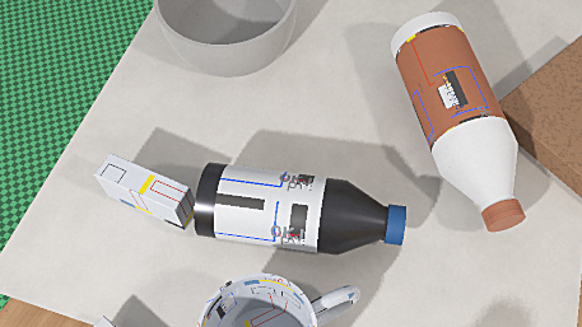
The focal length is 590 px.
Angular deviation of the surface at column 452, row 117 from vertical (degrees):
57
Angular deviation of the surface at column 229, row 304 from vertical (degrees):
4
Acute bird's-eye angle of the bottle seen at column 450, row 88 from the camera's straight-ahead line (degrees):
8
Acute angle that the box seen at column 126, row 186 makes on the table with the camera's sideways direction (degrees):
26
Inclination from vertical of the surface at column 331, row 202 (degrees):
86
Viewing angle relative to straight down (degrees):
29
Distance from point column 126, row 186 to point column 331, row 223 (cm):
16.1
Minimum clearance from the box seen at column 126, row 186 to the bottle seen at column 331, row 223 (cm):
1.2
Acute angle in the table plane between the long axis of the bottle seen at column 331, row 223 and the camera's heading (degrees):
76
